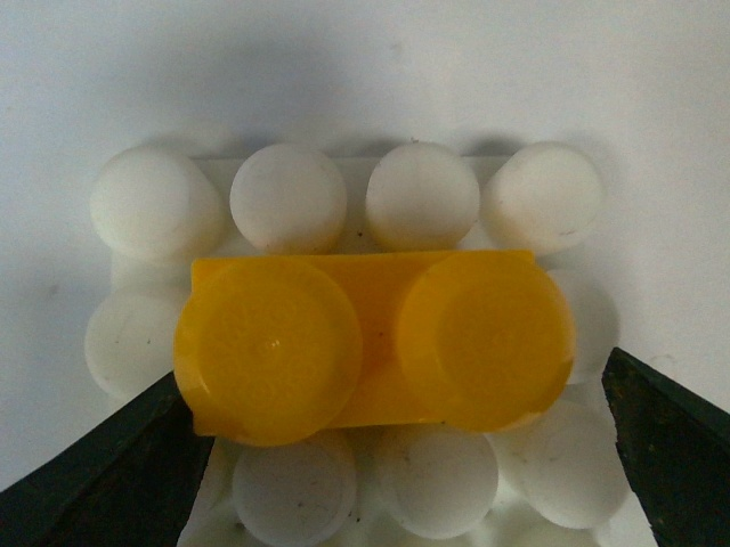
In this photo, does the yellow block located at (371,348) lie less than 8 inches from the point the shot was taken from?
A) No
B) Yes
B

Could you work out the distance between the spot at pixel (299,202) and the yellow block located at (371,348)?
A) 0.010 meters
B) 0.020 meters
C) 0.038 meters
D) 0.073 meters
C

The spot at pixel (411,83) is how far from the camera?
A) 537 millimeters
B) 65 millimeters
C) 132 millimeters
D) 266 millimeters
C

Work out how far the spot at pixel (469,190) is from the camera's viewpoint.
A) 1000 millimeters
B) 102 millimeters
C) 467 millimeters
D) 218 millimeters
B

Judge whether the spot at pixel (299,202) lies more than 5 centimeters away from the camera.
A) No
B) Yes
B

